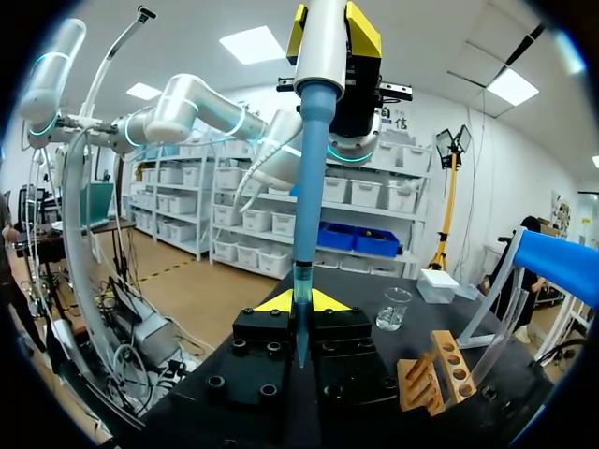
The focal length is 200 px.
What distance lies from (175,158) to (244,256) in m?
1.832

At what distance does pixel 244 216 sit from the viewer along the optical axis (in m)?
2.121

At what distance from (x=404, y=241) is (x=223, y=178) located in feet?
7.384

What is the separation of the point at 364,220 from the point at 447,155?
4.112 ft

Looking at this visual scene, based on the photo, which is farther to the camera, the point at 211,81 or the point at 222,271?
the point at 211,81

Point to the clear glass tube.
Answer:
(301, 281)

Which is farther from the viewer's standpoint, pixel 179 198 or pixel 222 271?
pixel 179 198

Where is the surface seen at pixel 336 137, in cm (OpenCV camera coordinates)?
(4.6, -11.3, 25.9)

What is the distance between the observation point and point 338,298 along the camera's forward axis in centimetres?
49.0

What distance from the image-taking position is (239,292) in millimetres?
1786

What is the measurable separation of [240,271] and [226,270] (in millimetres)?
174

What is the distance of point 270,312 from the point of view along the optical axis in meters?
0.086

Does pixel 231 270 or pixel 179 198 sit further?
pixel 179 198

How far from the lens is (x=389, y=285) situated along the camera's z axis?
0.588 meters

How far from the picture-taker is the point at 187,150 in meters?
2.313

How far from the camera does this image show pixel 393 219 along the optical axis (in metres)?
2.207

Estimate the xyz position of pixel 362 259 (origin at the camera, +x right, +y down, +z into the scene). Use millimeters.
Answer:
(660, 458, 2111)

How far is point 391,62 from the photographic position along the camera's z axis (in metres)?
1.542
